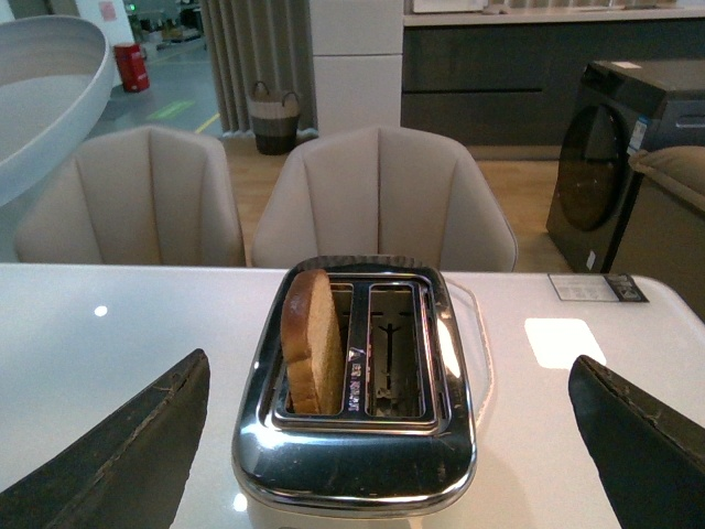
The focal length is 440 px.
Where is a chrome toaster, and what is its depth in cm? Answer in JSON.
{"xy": [358, 464], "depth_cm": 25.2}
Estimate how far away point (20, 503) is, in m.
0.059
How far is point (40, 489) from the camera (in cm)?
6.1
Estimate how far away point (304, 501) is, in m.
0.239
